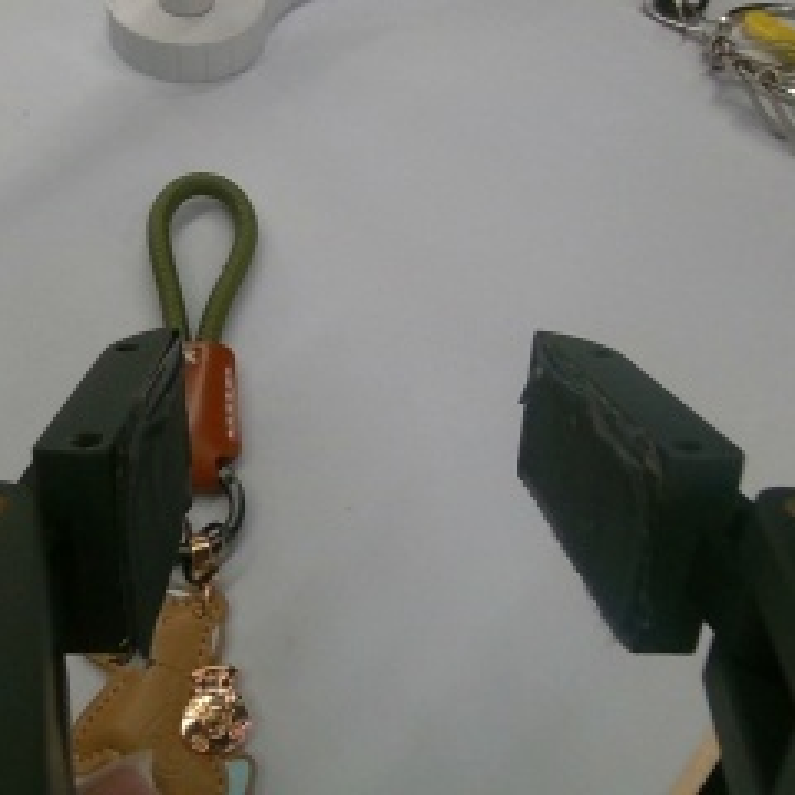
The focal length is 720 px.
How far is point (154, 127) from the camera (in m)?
0.249
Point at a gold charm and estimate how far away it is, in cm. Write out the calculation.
Position in the image: (216, 723)
Endpoints: (187, 710), (246, 710)
Apparent size = 246 - 187 = 59 px
Real size ≈ 1.4 cm
Depth = focal length * real size / apparent size = 720 * 1.4 / 59 = 17.1 cm
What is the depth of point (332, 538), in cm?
19.1
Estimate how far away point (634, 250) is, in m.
0.246
